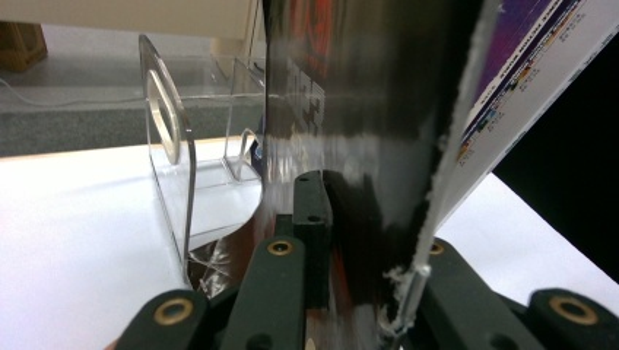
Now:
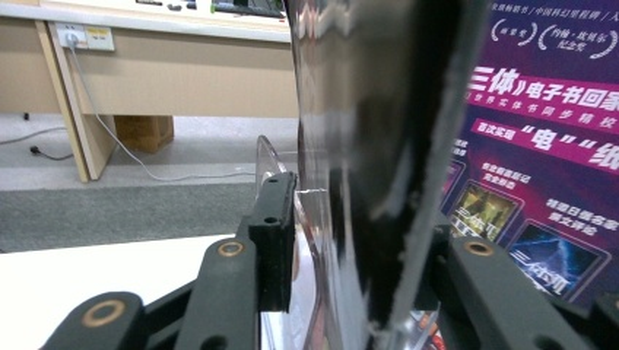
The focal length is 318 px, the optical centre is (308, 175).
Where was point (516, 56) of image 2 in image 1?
out of view
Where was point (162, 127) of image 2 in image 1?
[29, 40]
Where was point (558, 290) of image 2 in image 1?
hidden
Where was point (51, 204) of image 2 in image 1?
out of view
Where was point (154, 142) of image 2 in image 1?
[19, 58]
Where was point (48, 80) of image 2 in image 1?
out of view
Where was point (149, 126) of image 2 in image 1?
[9, 37]
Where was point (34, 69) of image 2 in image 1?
out of view
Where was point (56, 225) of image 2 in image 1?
out of view
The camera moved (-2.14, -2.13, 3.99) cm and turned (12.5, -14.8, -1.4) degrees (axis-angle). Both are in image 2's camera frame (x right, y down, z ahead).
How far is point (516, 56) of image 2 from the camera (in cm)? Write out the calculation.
Match in image 1: out of view, so can't triangulate
Depth by eye: about 20.1 cm
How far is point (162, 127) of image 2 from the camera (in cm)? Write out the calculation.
Match in image 1: (29, 40)
Lens distortion: small
Without the rotation = (29, 40) rotated by (-12.5, 14.8, 1.4) degrees = (163, 126)
Shift in x = 163 - 162 = 1 px, too small to triangulate
Depth by eye: about 177.3 cm
